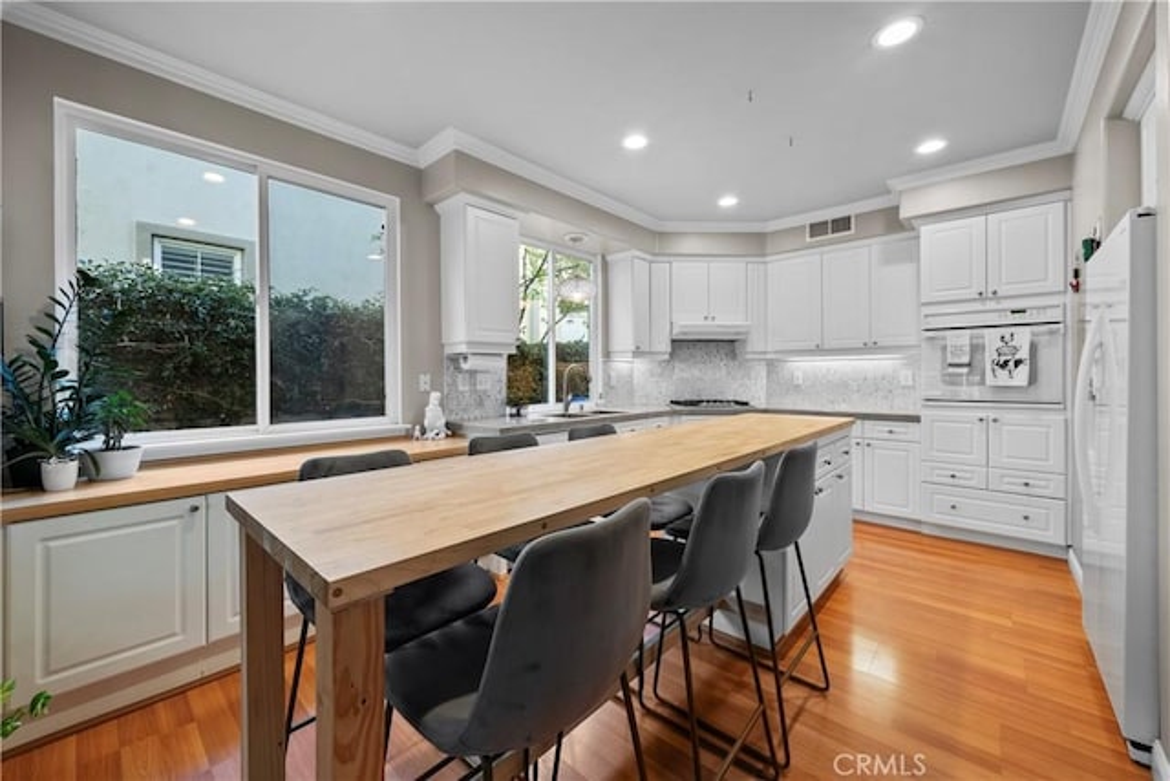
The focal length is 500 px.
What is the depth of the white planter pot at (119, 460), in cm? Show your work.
Opposite edges: (88, 465), (142, 458)
Physical size: about 22.0 cm
Size in the image = sqrt((142 - 88)^2 + (465 - 458)^2) = 54 px
Distance from the camera = focal length * physical size / size in the image = 500 * 22.0 / 54 = 203.7 cm
